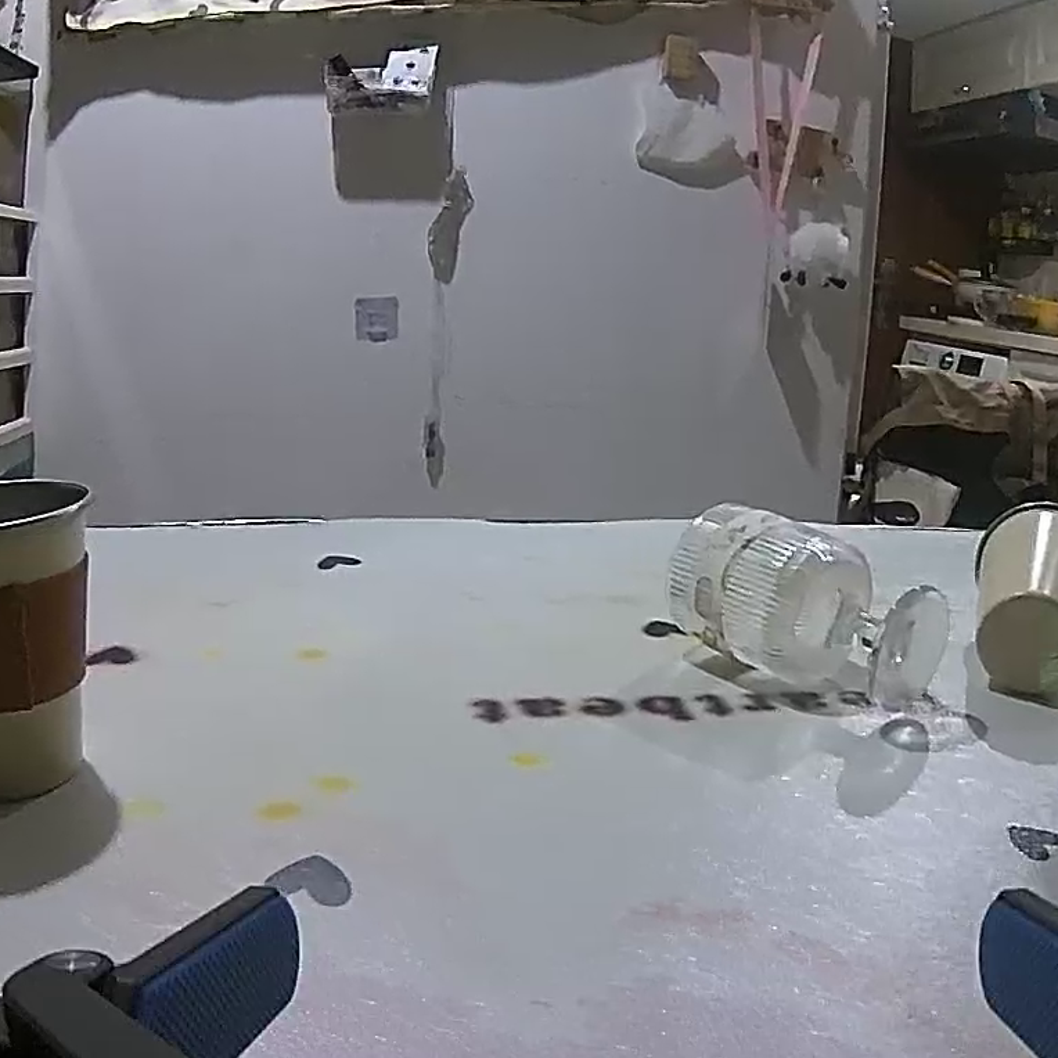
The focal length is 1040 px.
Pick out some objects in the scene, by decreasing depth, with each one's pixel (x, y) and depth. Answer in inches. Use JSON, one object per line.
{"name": "white kitchen cabinet", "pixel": [983, 57], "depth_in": 108.5}
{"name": "clear glass cup", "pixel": [785, 597], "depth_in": 17.9}

